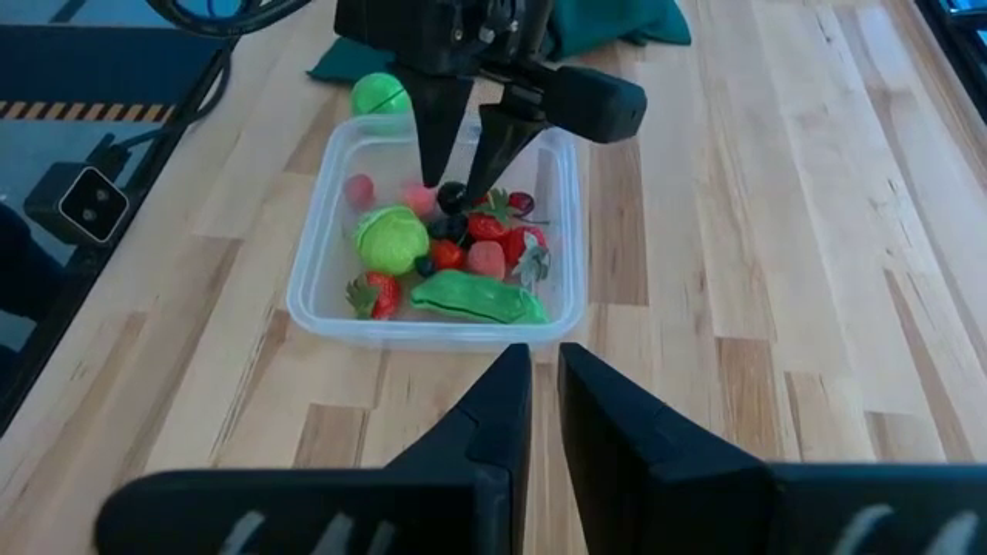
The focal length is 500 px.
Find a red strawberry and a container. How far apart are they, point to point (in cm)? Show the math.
Red strawberry: at (375, 287), depth ≈ 33.6 cm
Container: at (372, 147), depth ≈ 42.5 cm
Offset in the image plane ≈ 12.1 cm
Depth offset = 42.5 − 33.6 = 8.9 cm
Straight-line distance = √(offset in the image plane² + depth offset²) = √(12.1² + 8.9²) = 15.0 cm
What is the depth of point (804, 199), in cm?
40.6
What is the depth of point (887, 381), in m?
0.329
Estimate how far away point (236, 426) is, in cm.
31.2
